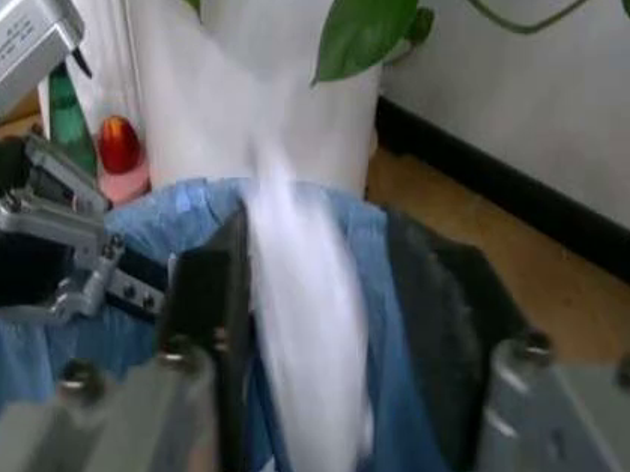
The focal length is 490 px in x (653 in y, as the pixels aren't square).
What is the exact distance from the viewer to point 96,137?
87.5 centimetres

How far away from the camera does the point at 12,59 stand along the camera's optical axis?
17.4 cm

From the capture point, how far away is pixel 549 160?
0.851 meters

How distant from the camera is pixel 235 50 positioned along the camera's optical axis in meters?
0.542

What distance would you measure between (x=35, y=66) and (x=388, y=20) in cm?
28.6

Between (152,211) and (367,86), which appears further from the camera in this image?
(367,86)

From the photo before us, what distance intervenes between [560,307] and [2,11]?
77.4cm

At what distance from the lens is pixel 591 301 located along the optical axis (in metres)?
0.772

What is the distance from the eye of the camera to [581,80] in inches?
30.76

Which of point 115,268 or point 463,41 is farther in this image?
point 463,41

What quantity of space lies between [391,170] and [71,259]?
83.6cm

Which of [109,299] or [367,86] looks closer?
[109,299]

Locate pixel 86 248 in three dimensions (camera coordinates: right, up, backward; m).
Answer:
(-0.098, -0.004, -0.200)

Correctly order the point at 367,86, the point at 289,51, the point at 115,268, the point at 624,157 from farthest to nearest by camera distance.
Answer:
the point at 624,157 > the point at 367,86 > the point at 289,51 > the point at 115,268

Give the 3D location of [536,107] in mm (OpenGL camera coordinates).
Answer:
(366, 161, -841)

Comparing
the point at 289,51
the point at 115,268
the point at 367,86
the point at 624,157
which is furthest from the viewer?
the point at 624,157

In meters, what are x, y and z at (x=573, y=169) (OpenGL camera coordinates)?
(0.418, 0.082, -0.825)

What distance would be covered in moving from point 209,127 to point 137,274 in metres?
0.390

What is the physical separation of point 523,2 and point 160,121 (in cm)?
58.5

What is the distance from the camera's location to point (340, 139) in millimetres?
650

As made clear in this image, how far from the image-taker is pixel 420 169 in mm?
994

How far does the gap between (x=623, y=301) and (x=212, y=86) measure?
0.657 m

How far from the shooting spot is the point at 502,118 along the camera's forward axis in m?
0.889
